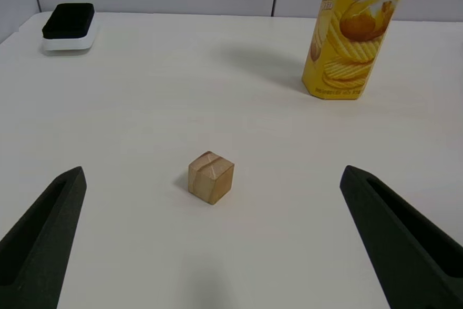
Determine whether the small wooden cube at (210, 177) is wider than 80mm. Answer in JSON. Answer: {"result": false}
